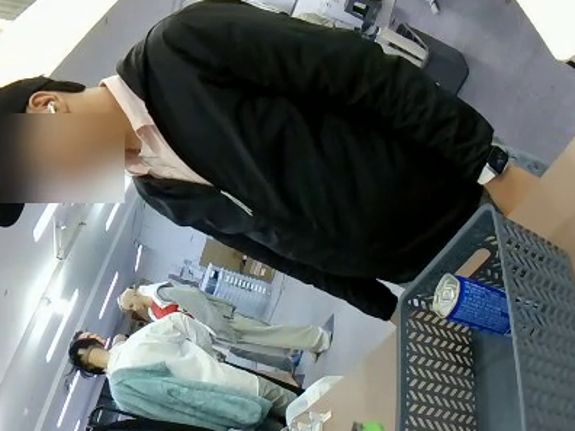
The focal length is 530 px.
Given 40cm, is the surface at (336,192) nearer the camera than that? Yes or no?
No
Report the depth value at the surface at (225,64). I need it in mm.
It's roughly 708mm from the lens.
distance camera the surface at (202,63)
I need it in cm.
Close to 71.1cm.
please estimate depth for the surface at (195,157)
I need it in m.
It's roughly 0.763m from the lens.
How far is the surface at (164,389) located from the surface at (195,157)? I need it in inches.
Close to 56.2in.
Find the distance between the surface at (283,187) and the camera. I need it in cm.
About 77.7cm from the camera.
